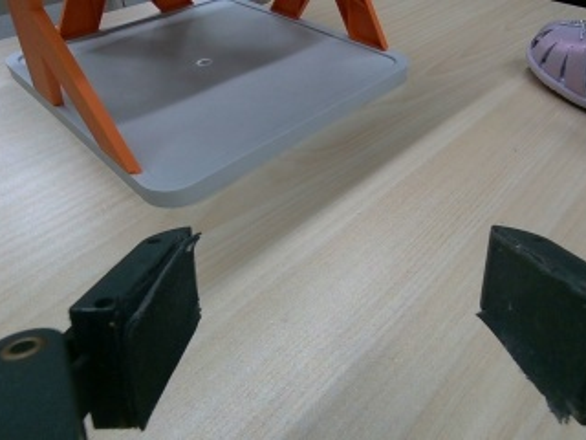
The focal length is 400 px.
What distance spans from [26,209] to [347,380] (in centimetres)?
19.2

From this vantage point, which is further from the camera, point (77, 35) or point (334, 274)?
point (77, 35)

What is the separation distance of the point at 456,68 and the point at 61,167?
0.32 metres

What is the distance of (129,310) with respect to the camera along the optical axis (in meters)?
0.07

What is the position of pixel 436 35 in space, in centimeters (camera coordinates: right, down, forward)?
(14.5, -18.6, 39.4)

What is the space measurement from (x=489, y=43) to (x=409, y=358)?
1.158 ft

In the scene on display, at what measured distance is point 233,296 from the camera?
6.99 inches

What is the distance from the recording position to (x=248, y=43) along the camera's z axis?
0.36 m

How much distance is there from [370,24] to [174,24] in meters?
0.19

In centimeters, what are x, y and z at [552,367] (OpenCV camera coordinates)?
(5.0, 2.9, 7.5)

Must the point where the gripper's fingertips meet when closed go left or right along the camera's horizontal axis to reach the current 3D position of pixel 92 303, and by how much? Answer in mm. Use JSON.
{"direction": "left", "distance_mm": 47}

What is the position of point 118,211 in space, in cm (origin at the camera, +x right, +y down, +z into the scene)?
(-9.4, -0.4, 21.9)

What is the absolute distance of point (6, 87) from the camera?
32.6 centimetres

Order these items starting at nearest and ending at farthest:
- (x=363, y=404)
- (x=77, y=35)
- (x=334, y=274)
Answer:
(x=363, y=404) < (x=334, y=274) < (x=77, y=35)

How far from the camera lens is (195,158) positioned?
0.24 metres

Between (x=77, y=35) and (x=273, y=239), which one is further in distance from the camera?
(x=77, y=35)

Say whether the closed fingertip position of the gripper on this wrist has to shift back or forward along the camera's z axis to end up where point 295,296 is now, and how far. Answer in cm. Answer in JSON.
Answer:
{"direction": "forward", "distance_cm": 6.4}

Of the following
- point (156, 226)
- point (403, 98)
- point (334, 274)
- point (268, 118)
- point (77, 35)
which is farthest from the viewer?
point (77, 35)

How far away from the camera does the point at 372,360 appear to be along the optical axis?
155 millimetres

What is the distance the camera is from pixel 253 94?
0.963 feet

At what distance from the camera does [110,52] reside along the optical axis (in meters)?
0.35

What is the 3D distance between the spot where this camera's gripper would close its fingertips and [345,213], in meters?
0.10

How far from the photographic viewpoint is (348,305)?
0.17m

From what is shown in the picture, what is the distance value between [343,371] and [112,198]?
158 mm

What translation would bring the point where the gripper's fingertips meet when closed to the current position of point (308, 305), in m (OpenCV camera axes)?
(-0.008, 0.030, 0.061)

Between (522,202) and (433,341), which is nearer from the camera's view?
(433,341)

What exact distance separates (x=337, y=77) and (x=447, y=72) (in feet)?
0.34
